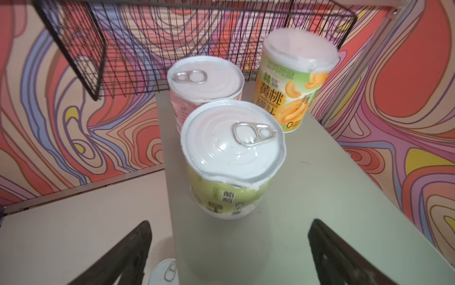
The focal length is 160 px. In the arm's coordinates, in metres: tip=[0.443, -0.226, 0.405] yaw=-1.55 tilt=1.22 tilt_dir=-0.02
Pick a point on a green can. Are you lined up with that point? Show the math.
Green can: at (231, 158)
Where the gripper would land if lowered vertically: (221, 248)
Gap right in the image ~ 0.001 m
Gap up in the image ~ 0.036 m
Image right, in the arm's axes = (cos(yaw), sin(yaw)) = (cos(-1.55), sin(-1.55)) = (0.021, -1.000)
Image up, in the arm's axes = (-sin(yaw), cos(yaw)) = (1.000, 0.021)
Move = gap right * image right + gap up * image up = 0.001 * (0.021, -1.000) + 0.036 * (1.000, 0.021) = (0.036, 0.000) m
New position = tip + move = (0.443, -0.226) + (0.036, 0.000) = (0.479, -0.226) m
Length of the move = sqrt(0.036**2 + 0.000**2) = 0.036 m
Lined up (within 0.02 m)? 0.036 >= 0.02, so no
